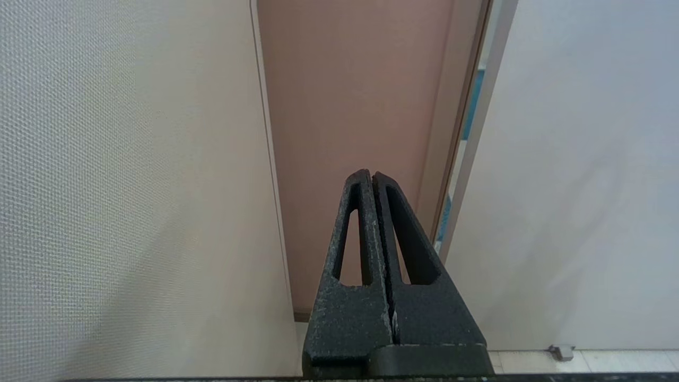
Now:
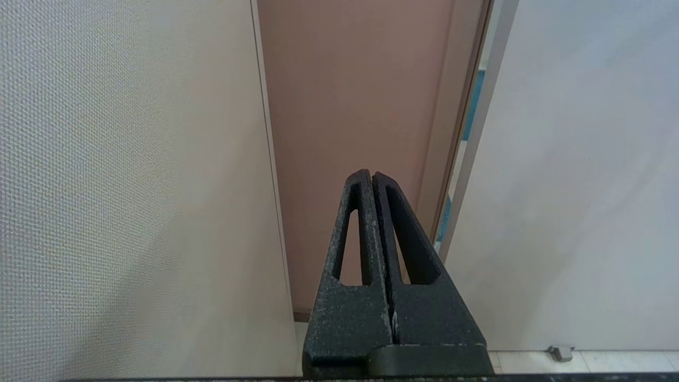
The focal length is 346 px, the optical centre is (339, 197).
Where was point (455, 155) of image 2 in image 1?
[455, 155]
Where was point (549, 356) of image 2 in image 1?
[550, 355]
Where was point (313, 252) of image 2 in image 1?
[313, 252]
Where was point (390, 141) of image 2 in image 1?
[389, 141]
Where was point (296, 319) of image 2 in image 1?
[296, 319]
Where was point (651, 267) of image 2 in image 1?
[651, 265]
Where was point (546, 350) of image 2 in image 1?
[547, 349]
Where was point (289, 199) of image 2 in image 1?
[289, 199]
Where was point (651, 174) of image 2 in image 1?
[652, 173]
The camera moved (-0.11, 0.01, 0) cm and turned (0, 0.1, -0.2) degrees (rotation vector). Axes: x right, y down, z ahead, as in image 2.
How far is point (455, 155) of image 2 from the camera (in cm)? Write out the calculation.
In image 1: (455, 155)
Lens distortion: small
Corrected for the turn = (455, 155) rotated by (0, -0.1, 0.2) degrees = (454, 155)
Shift in x = 454 − 455 = -1 px, too small to triangulate
Estimated depth ≈ 55.1 cm
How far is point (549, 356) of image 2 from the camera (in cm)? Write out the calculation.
In image 1: (550, 355)
Lens distortion: small
Corrected for the turn = (550, 355) rotated by (0, -0.1, 0.2) degrees = (549, 356)
Shift in x = 549 − 549 = 0 px, too small to triangulate
Estimated depth ≈ 80.1 cm
